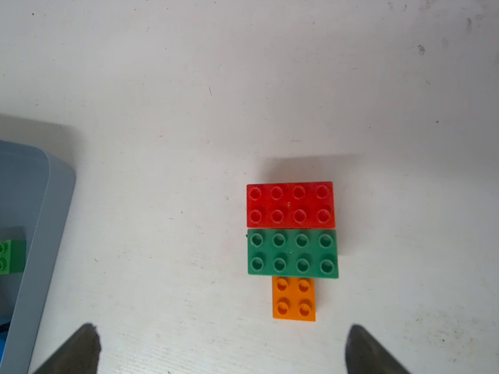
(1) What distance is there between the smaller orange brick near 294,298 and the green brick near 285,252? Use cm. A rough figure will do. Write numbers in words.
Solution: four centimetres
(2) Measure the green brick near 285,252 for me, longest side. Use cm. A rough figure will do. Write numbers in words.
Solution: six centimetres
